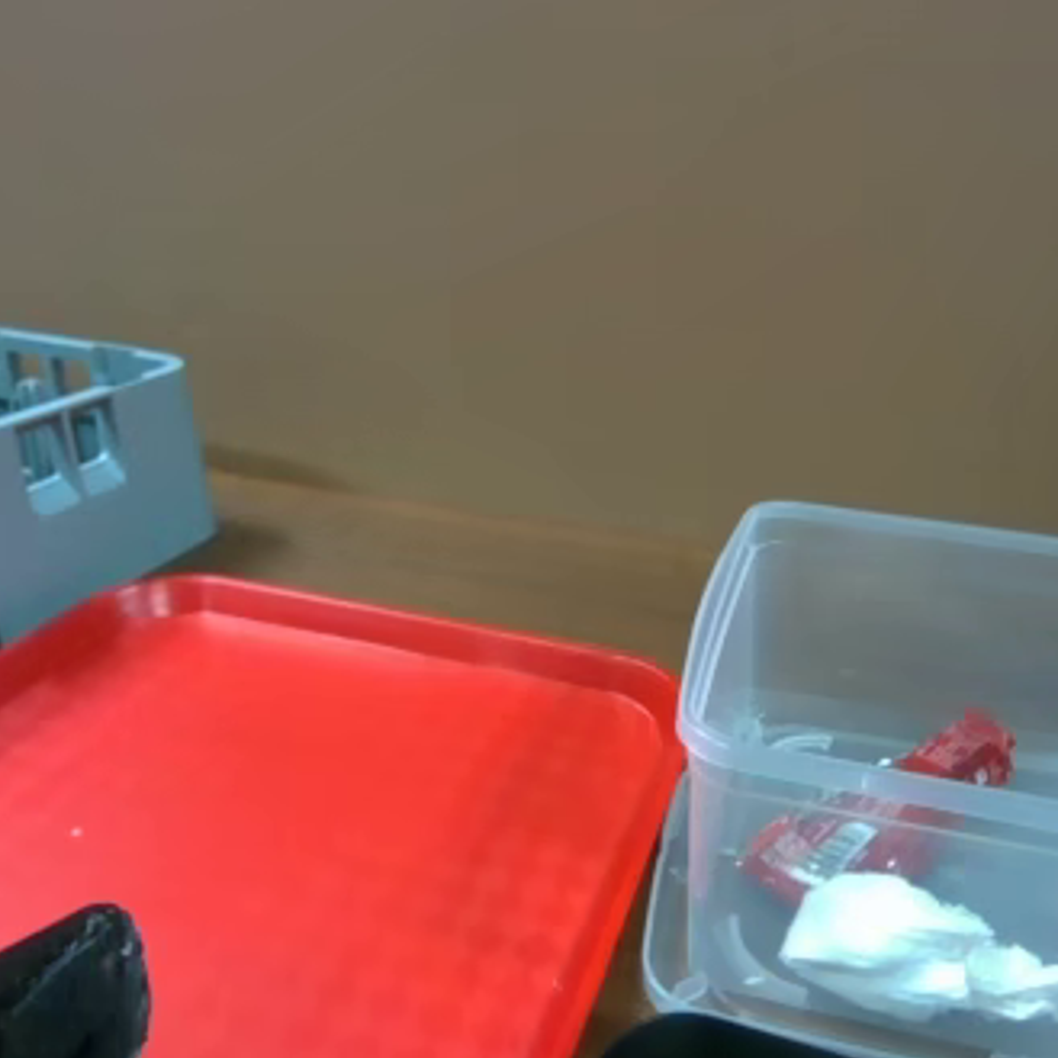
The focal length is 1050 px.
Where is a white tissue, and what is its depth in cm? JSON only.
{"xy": [889, 947], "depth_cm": 29.6}
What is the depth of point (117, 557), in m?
0.534
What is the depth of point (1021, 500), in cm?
58.6
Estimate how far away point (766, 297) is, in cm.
57.4
